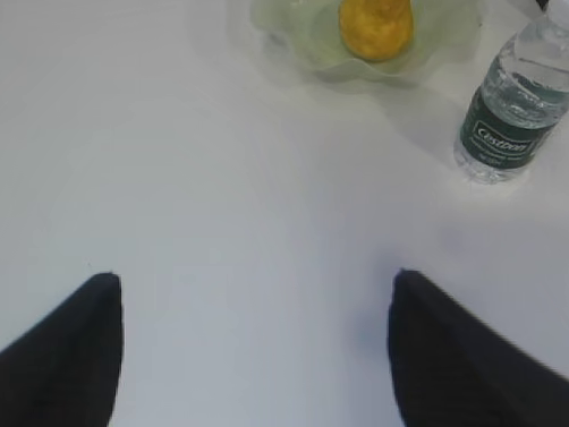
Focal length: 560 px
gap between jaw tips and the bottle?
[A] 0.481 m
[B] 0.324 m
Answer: [B]
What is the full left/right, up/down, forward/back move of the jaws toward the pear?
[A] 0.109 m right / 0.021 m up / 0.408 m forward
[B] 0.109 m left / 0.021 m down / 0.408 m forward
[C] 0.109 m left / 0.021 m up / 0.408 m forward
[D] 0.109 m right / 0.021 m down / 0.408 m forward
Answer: [A]
